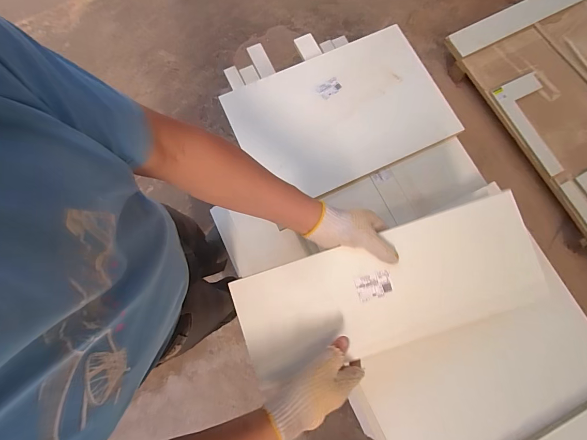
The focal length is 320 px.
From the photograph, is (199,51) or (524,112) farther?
(199,51)

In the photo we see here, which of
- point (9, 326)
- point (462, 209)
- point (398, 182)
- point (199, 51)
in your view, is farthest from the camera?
point (199, 51)

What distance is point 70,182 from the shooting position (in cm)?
24.4

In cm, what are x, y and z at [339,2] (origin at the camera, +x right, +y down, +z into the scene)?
(25.8, -120.8, 171.0)

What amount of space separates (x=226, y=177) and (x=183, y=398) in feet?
4.12

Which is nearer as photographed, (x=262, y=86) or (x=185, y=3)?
(x=262, y=86)

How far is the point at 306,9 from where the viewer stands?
5.642 ft

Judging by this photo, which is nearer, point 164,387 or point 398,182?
point 398,182

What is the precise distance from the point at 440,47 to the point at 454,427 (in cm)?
170.5

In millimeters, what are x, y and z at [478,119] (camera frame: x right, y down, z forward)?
(901, -489, 1482)

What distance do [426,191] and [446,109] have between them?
0.658 ft

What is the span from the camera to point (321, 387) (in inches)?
17.31

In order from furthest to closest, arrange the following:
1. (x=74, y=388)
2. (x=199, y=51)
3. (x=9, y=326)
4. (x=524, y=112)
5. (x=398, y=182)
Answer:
(x=199, y=51) → (x=524, y=112) → (x=398, y=182) → (x=74, y=388) → (x=9, y=326)

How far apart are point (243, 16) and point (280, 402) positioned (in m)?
1.90

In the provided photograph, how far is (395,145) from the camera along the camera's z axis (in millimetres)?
704

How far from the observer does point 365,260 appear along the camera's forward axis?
0.51m

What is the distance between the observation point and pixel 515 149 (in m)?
1.38

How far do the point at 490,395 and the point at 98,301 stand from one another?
646mm

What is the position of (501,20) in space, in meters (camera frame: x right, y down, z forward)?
(1.003, -0.960, 1.436)

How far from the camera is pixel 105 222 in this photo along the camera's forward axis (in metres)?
0.28

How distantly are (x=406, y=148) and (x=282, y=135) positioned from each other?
284 mm

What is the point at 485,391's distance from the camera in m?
0.58

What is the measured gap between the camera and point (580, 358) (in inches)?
21.59
